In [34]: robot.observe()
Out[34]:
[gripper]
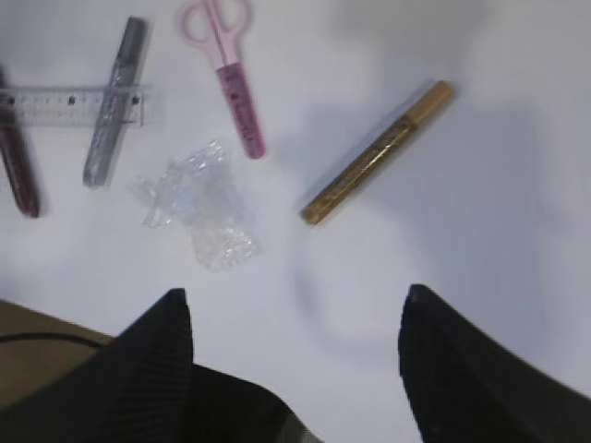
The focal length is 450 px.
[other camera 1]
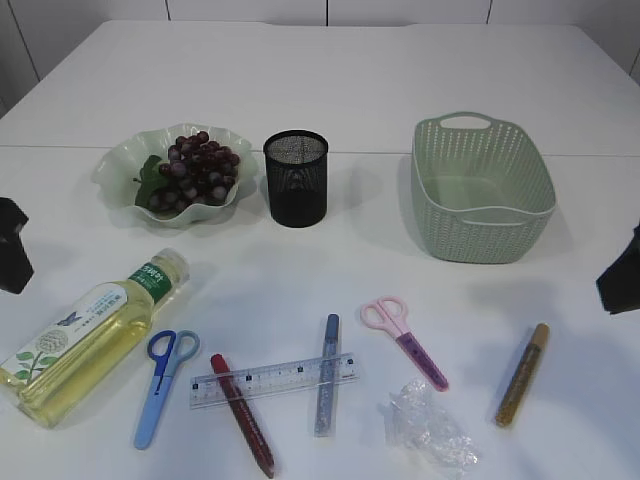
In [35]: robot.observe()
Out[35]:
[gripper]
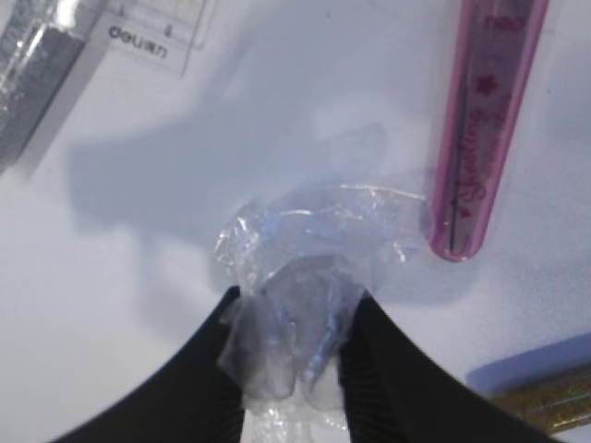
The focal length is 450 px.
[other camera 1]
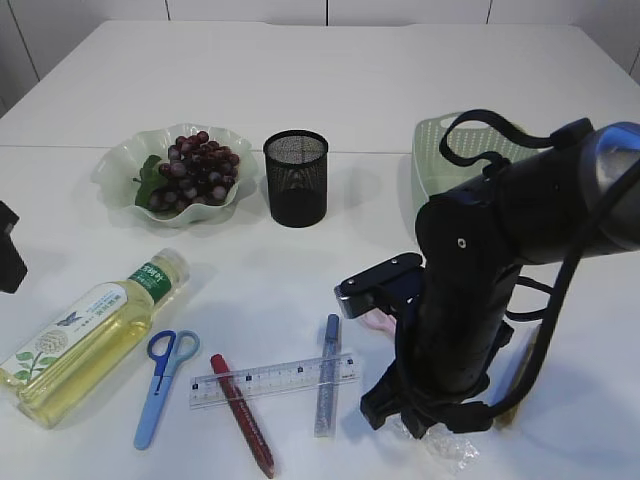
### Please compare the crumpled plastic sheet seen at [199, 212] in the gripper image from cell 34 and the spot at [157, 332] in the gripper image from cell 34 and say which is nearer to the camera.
The spot at [157, 332] in the gripper image from cell 34.

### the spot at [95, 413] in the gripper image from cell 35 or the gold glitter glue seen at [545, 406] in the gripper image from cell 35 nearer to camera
The gold glitter glue seen at [545, 406] in the gripper image from cell 35.

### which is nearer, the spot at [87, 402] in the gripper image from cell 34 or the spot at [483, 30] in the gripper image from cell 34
The spot at [87, 402] in the gripper image from cell 34.

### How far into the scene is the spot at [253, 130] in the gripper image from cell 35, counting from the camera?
11.7 cm.

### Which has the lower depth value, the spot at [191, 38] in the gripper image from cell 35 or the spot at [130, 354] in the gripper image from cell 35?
The spot at [191, 38] in the gripper image from cell 35.

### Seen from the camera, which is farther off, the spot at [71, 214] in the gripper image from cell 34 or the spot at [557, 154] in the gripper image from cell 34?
The spot at [71, 214] in the gripper image from cell 34.

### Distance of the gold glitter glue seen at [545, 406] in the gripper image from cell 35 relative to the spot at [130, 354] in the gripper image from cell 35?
12.4 cm.

